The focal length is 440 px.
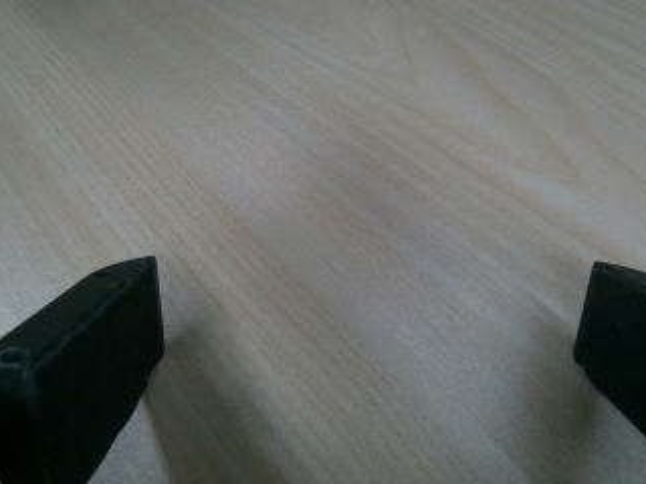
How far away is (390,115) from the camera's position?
0.129 m

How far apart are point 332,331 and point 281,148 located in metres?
0.054

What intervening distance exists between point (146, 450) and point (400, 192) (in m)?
0.085

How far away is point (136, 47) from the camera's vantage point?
0.143 m

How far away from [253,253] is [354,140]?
4.4 centimetres

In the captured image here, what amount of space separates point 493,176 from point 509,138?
0.015 meters

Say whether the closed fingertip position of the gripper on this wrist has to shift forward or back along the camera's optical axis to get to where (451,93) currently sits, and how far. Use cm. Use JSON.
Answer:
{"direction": "forward", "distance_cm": 2.1}

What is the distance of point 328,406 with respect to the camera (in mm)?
93

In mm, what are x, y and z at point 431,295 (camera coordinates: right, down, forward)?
(26, 13, 104)

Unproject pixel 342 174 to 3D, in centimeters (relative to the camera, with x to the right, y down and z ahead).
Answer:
(0.5, -1.8, 12.0)

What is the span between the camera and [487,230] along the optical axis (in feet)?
0.368

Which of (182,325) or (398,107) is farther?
(398,107)

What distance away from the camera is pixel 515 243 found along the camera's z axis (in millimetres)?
111

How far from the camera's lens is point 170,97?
0.133 metres

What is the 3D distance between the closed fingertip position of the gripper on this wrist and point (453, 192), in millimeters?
33

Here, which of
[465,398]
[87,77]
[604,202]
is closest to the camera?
[465,398]

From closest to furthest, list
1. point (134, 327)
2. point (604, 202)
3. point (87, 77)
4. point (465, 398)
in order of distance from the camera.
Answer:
point (134, 327), point (465, 398), point (604, 202), point (87, 77)

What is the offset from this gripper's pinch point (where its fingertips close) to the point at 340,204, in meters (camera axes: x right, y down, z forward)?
(-0.005, -0.016, 0.003)

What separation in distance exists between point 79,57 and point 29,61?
16mm

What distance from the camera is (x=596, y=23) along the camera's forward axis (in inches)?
5.82

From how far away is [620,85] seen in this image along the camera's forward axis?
0.443 feet

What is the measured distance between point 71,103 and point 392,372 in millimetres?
121

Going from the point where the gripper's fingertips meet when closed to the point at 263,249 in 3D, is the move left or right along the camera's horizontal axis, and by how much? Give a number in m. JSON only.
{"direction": "left", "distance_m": 0.024}

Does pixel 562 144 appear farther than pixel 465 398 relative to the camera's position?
Yes

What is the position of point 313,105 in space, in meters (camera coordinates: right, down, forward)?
(-0.003, -0.041, 0.131)

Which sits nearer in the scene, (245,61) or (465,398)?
(465,398)

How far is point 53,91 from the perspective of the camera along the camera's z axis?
0.135m
